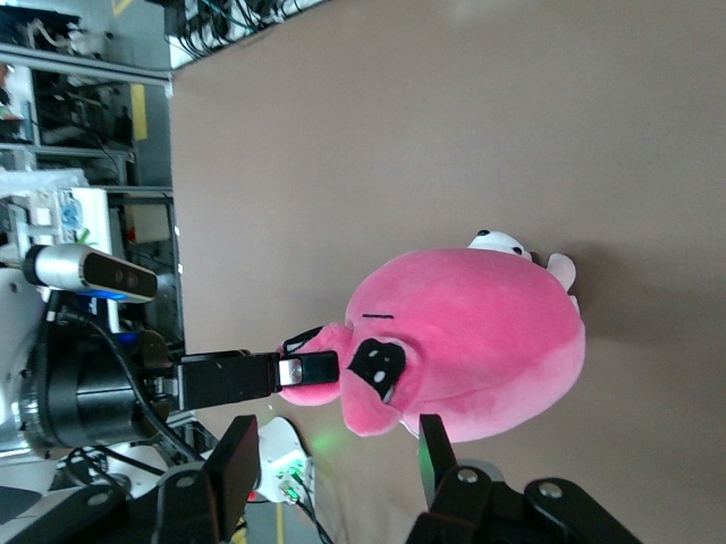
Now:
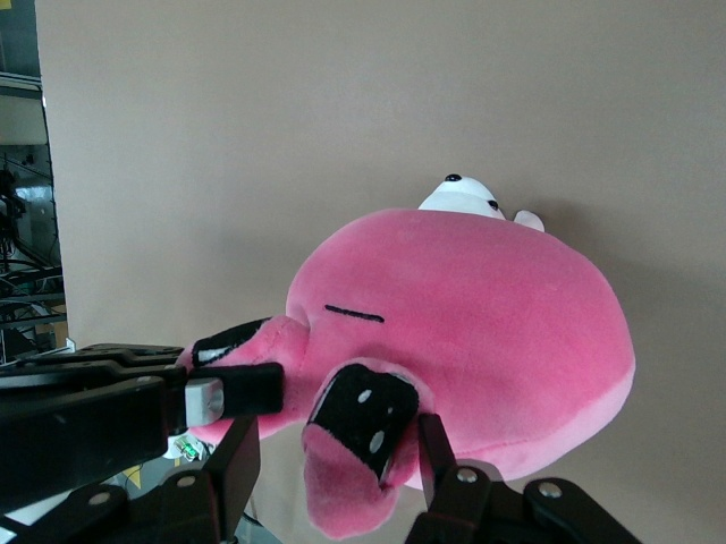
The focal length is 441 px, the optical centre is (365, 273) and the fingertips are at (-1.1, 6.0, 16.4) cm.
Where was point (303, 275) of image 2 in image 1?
[352, 301]
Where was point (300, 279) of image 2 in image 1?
[350, 303]
